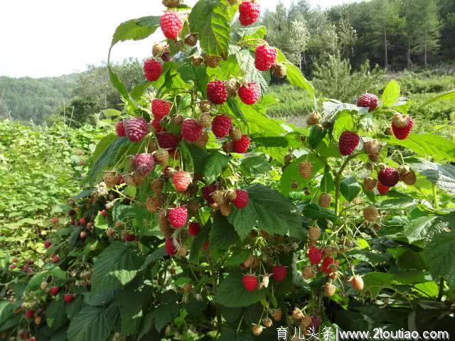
(1) Can you tell me which is farther away, the unripe raspberry near (170, 25) or the serrated leaf near (114, 267)? Use a full sentence.
Solution: Comparing the serrated leaf near (114, 267) and the unripe raspberry near (170, 25), the more distant object is the serrated leaf.
(2) please estimate depth for the green leaf near (266, 214)
Give it in centimetres. Use a full sentence.
Solution: The distance between the camera and the green leaf near (266, 214) comes out to 44.1 cm.
(3) please estimate depth for the spot at pixel (451, 241)
Give it in centimetres. Use a full sentence.
Solution: Along the camera's viewing axis, the spot at pixel (451, 241) is 41.4 cm out.
